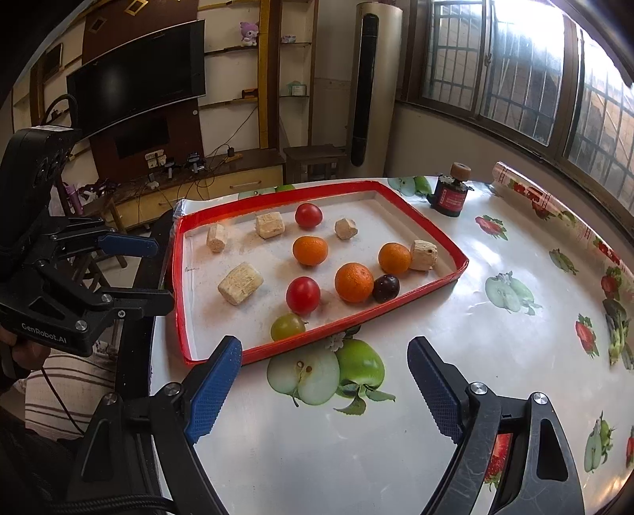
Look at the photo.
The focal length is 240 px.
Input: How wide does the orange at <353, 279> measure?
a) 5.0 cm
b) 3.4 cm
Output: b) 3.4 cm
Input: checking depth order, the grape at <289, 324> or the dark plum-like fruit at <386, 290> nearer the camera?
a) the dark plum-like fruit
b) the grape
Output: b) the grape
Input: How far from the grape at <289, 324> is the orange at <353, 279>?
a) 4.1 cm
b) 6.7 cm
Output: b) 6.7 cm
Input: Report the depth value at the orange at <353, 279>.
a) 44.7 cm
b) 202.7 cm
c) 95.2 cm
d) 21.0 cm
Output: d) 21.0 cm
